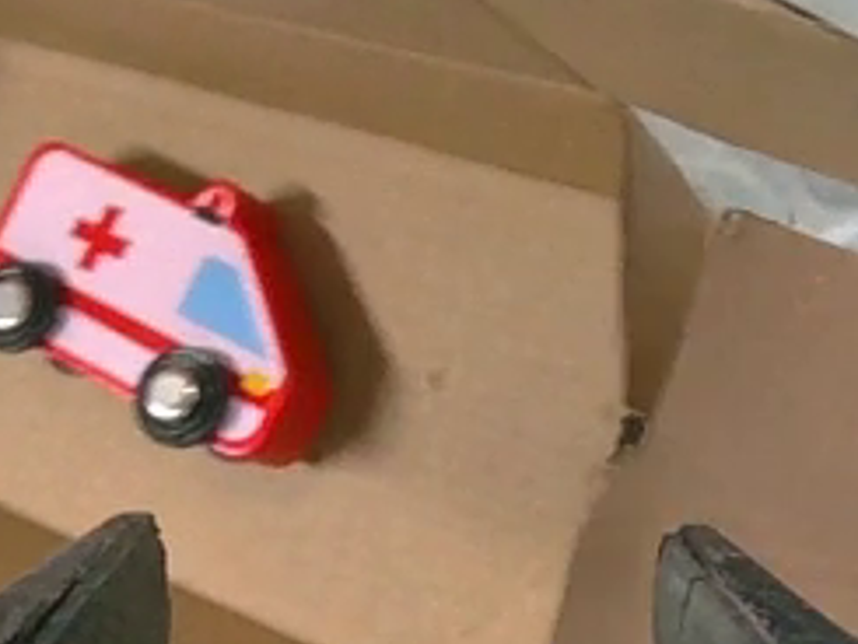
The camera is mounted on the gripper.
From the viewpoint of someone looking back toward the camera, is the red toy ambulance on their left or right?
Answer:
Right.
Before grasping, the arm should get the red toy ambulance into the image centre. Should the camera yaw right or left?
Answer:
Left.
